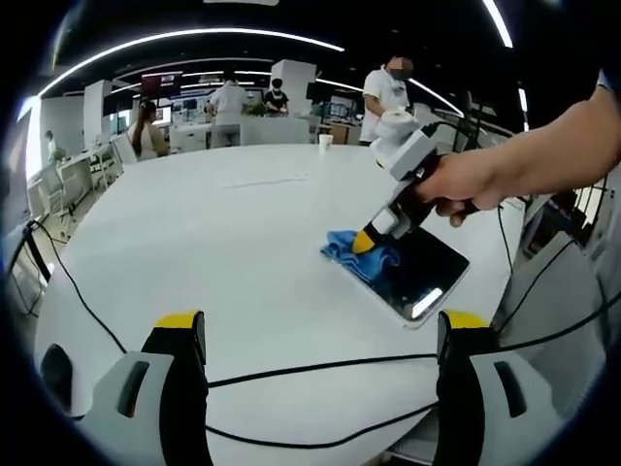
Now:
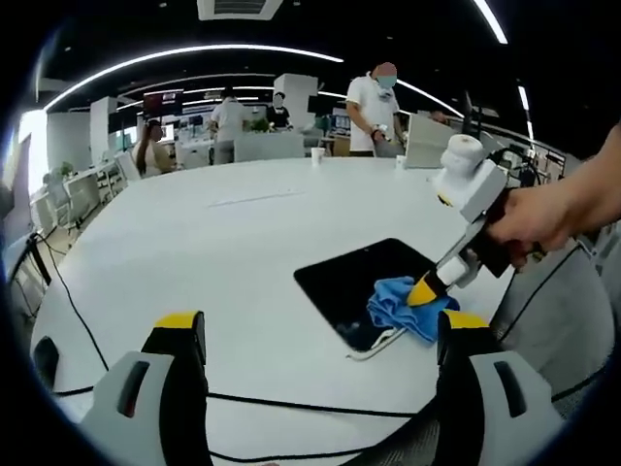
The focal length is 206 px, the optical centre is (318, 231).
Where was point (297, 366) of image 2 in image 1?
[361, 340]
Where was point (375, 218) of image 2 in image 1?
hidden
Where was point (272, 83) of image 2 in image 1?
[269, 69]
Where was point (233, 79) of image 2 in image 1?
[231, 63]
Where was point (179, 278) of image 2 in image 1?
[214, 262]
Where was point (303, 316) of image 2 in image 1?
[355, 294]
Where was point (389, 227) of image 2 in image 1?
hidden
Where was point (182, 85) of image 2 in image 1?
[180, 68]
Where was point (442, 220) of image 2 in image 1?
hidden
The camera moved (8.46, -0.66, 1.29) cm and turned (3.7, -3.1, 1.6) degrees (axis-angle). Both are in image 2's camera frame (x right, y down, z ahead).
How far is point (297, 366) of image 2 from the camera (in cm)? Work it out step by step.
Same point in image 1: (361, 340)
Lens distortion: too large to triangulate
Depth ≈ 18.0 cm
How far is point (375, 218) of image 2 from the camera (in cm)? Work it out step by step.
Same point in image 1: hidden, so can't triangulate
Depth ≈ 50.2 cm
